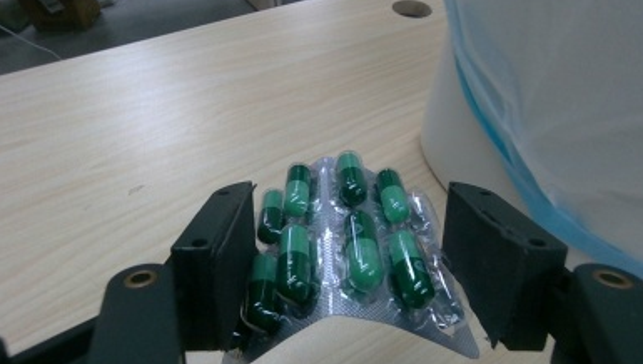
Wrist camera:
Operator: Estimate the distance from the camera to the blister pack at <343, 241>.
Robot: roughly 9.9 cm
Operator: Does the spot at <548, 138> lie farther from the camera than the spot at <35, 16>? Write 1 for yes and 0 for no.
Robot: 0
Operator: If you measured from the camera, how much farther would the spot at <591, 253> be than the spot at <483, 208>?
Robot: roughly 9.0 cm
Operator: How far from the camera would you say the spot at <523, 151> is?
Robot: roughly 17.0 cm
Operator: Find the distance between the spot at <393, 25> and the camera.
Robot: roughly 42.0 cm
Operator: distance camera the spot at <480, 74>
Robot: roughly 17.7 cm
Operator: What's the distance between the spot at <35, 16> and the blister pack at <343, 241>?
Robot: roughly 205.6 cm
